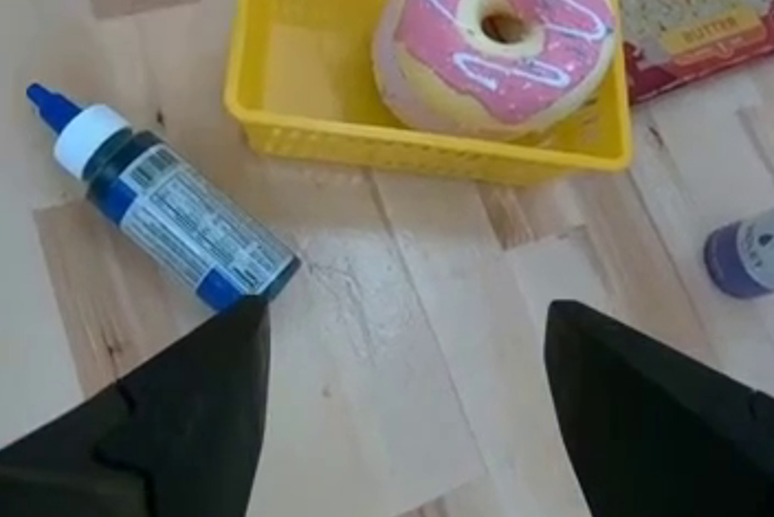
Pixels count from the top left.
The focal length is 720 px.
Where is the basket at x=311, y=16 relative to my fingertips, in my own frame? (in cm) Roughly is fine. left by 3 cm, then up by 2 cm, then forward by 24 cm
